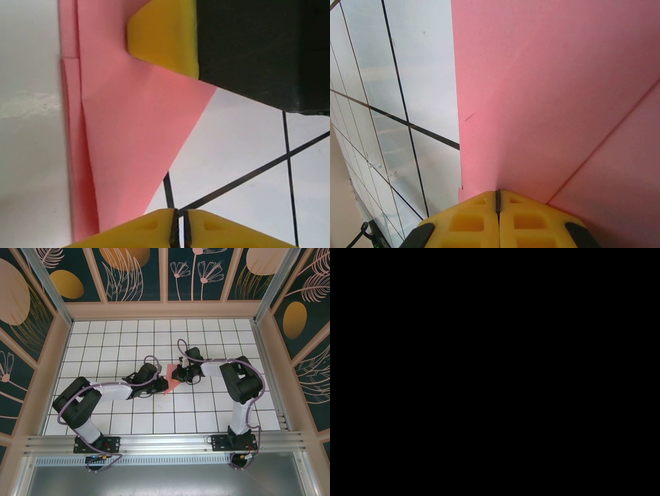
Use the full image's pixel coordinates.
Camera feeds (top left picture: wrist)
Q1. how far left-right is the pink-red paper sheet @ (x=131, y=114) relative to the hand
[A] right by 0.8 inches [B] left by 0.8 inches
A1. [B]

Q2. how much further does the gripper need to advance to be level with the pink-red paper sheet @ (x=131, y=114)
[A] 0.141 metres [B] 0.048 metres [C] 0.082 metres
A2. [B]

